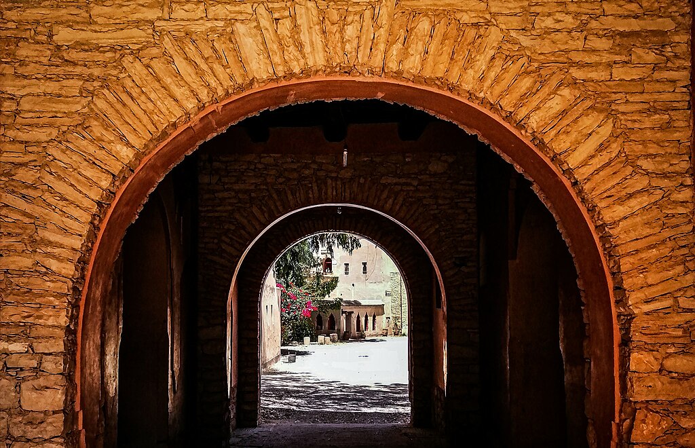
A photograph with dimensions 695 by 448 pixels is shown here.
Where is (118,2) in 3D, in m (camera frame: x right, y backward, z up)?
(-1.17, -3.32, 1.13)

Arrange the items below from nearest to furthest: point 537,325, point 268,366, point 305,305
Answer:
point 537,325
point 268,366
point 305,305

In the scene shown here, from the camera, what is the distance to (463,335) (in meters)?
7.59

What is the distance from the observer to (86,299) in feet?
11.1

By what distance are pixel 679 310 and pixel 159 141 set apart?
8.89 ft

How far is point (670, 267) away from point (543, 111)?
3.22 feet

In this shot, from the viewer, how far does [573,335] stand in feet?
17.2

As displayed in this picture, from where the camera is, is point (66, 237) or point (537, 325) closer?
point (66, 237)

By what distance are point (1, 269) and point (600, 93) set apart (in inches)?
123

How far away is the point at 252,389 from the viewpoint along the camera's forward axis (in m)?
9.03

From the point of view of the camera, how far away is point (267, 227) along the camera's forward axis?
25.4 feet

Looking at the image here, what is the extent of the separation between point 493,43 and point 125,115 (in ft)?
6.12

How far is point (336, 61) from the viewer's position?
3246 millimetres

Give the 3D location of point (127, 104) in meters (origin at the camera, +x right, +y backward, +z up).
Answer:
(-1.10, -3.24, 0.59)

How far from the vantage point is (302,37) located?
3250 mm

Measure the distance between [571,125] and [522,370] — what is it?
3116mm

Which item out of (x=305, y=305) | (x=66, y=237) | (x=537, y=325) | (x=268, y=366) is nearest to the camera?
(x=66, y=237)

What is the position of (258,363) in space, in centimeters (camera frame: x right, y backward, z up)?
(-126, -914, -197)

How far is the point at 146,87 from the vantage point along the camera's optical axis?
127 inches

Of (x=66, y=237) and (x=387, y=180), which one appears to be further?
(x=387, y=180)

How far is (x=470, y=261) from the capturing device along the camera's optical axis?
760 centimetres

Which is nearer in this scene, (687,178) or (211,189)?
(687,178)

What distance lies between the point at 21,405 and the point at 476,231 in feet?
18.0
